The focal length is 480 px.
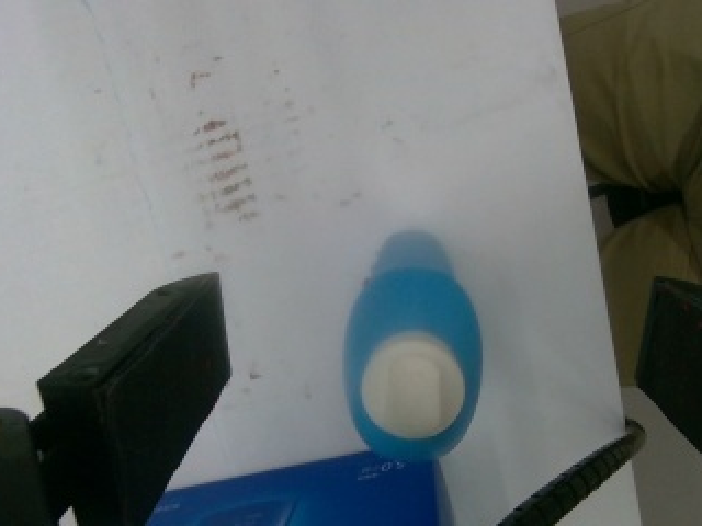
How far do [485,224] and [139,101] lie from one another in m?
0.25

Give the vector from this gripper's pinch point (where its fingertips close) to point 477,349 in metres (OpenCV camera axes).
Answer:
(0.027, 0.023, 0.053)

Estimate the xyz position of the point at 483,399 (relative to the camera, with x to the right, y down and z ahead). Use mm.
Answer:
(95, 98, 334)

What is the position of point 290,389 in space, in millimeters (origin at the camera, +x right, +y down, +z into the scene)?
(-43, 92, 351)

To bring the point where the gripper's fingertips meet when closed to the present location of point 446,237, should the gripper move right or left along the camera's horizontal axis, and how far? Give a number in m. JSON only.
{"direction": "right", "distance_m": 0.048}

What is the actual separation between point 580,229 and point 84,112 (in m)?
0.35

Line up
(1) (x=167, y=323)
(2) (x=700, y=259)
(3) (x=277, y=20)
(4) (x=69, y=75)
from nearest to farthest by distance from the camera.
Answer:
(1) (x=167, y=323), (3) (x=277, y=20), (4) (x=69, y=75), (2) (x=700, y=259)

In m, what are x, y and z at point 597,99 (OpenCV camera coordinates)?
(0.217, -0.144, 0.404)

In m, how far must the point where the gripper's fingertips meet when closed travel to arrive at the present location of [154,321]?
0.06

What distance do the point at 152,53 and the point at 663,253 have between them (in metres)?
0.45

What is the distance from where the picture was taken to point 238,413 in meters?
0.36

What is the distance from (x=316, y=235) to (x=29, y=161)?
0.21m

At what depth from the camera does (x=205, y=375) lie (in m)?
0.09

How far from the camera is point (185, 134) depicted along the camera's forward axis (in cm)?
33.4

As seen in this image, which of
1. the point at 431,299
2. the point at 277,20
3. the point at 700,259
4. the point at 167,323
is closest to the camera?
the point at 167,323

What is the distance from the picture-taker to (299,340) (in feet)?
1.13

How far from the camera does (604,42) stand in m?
0.40

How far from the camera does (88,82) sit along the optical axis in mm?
334

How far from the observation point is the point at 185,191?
0.34m

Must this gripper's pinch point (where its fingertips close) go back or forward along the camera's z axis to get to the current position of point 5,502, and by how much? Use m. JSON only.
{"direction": "back", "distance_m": 0.056}

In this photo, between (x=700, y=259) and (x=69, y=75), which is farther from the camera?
(x=700, y=259)

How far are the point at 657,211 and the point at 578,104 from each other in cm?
14.1

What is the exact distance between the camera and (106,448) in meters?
0.06

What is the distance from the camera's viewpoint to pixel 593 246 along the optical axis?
0.31 m

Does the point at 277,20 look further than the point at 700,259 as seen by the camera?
No

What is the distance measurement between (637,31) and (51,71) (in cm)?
45.9

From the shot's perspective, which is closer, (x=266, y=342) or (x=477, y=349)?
(x=477, y=349)
